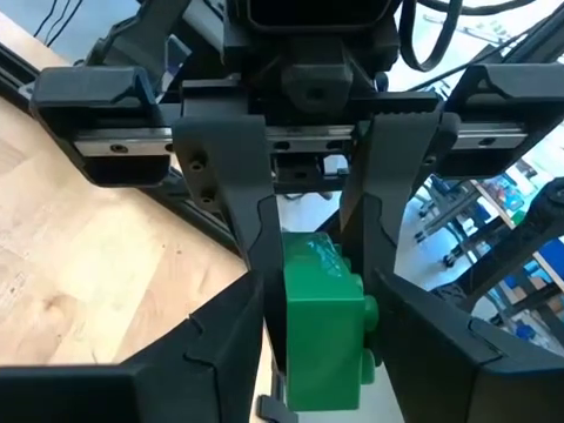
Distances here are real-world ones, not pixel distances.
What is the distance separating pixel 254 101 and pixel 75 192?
0.390 meters

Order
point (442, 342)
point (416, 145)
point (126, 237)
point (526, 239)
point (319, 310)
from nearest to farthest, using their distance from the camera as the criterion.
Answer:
1. point (442, 342)
2. point (319, 310)
3. point (416, 145)
4. point (126, 237)
5. point (526, 239)

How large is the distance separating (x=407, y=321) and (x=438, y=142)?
0.218 feet

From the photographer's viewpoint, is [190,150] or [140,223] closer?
[190,150]

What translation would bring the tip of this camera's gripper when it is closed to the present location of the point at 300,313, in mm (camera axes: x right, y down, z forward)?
(-5, 5, -15)

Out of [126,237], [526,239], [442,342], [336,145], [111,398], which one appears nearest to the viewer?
[111,398]

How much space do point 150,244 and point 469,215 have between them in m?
4.512

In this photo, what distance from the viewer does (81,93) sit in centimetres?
11.9

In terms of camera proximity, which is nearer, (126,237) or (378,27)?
(378,27)

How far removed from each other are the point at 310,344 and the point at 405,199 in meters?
0.057

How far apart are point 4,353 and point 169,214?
0.278m

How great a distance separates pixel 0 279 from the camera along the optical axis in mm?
324

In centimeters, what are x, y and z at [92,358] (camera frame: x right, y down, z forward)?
(-16.8, 13.1, 33.3)

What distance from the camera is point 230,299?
3.35 inches

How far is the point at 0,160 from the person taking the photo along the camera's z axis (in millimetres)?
404

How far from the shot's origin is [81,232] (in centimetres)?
41.4

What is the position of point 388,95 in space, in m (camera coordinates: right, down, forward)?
(0.038, -0.041, 0.135)

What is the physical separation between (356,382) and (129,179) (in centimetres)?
12.3

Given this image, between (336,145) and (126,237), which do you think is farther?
(126,237)

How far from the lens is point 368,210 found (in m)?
0.122

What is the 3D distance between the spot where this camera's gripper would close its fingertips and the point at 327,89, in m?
0.063

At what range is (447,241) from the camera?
4497 mm

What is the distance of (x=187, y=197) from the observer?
21.14 inches

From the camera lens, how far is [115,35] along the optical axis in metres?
0.448

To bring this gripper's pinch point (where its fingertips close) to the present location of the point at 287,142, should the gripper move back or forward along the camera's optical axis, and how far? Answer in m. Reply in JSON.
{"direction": "forward", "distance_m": 0.036}

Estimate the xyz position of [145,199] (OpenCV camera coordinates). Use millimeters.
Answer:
(-189, -17, 525)

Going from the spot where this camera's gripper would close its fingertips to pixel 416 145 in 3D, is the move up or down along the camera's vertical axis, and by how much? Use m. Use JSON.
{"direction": "up", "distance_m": 0.041}
